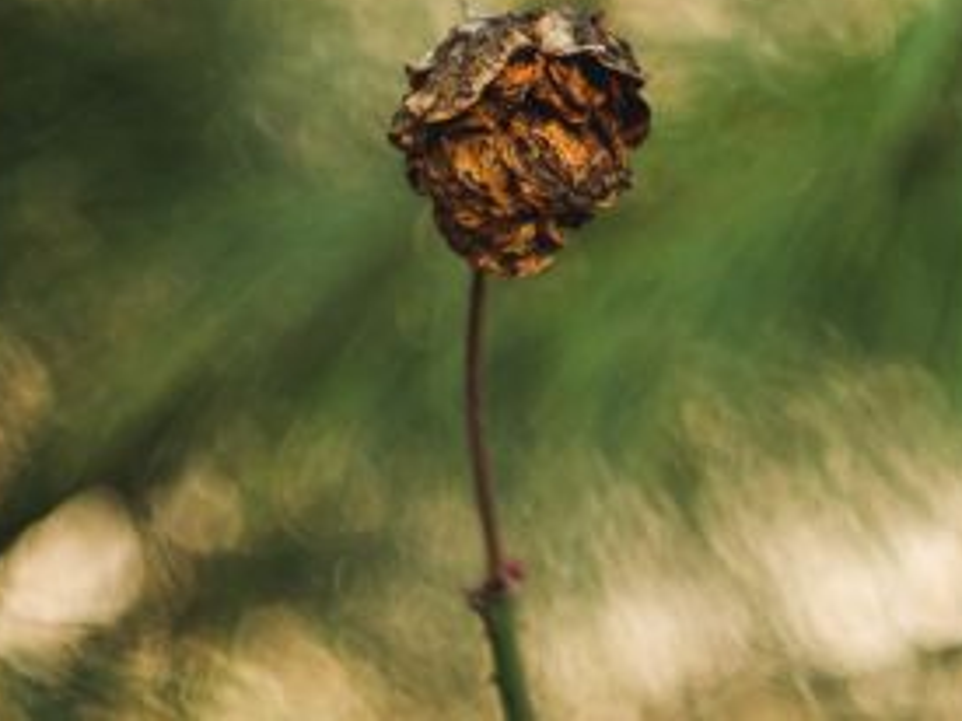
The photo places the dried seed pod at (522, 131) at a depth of 45.3 cm.
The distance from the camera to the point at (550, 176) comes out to 45.3 cm.
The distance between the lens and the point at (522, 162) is 45.3 cm.
